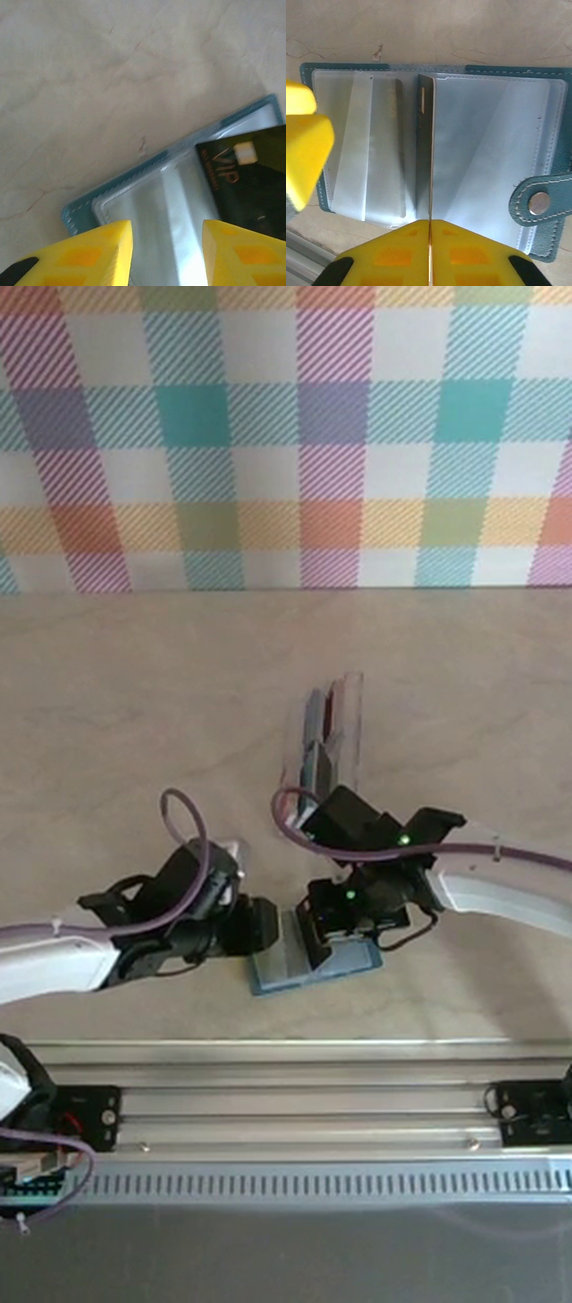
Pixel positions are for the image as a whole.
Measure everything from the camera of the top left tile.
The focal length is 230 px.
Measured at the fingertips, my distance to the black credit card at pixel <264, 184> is 0.059 m.
